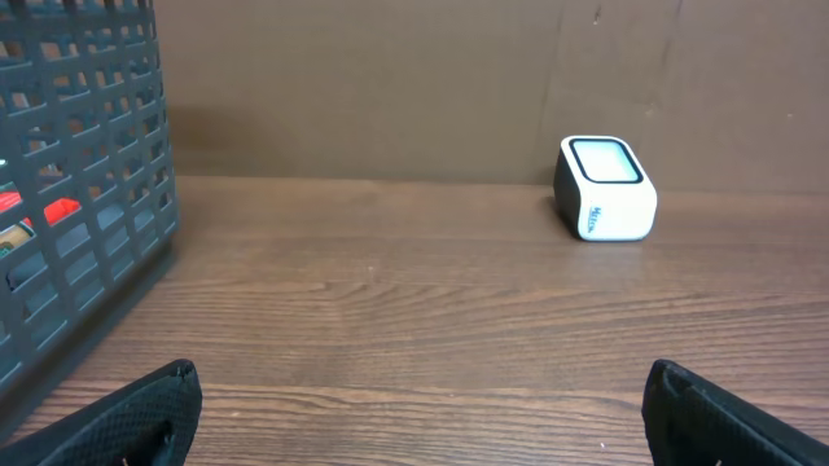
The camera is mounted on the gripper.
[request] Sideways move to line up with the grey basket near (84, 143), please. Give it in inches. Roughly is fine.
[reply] Left: 9 in
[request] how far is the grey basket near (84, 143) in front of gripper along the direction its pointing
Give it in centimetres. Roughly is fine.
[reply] Approximately 20 cm
